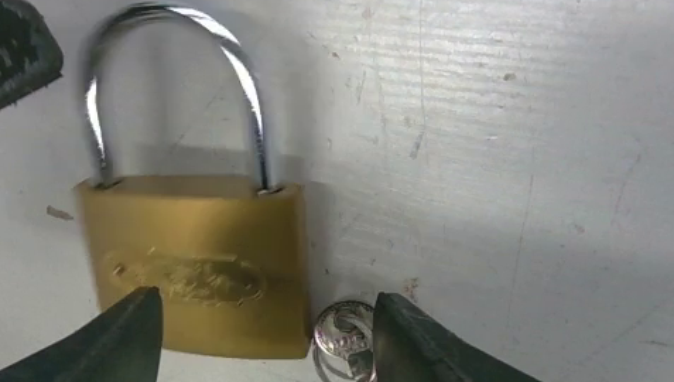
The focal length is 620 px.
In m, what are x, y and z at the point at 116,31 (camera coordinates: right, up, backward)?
(-0.069, 0.050, -0.189)

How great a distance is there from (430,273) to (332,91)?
56 millimetres

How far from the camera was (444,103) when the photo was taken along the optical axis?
16.0cm

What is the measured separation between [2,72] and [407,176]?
10.2cm

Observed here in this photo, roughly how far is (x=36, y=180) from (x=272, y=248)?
105 mm

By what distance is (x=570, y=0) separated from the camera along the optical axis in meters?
0.15

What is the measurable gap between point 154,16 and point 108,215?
6.3 centimetres

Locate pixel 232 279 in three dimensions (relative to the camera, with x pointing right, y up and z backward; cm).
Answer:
(-2.8, -2.4, -16.3)

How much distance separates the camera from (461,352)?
0.10 metres

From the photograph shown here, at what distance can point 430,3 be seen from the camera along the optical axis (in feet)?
0.52

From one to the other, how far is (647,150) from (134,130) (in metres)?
0.14

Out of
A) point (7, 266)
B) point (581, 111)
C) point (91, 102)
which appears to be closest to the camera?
point (581, 111)

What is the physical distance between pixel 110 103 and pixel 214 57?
41 mm

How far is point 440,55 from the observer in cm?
15.9

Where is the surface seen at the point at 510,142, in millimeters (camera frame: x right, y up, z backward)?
(42, 12, -156)

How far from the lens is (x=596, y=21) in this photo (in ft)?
0.48

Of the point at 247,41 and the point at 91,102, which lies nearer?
the point at 247,41

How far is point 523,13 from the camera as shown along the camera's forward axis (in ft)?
0.50

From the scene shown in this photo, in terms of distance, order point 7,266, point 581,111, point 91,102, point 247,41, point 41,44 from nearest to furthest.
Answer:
point 41,44
point 581,111
point 247,41
point 91,102
point 7,266

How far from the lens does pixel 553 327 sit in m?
0.16

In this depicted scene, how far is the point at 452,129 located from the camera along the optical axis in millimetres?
160

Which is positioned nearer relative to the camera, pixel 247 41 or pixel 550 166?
pixel 550 166
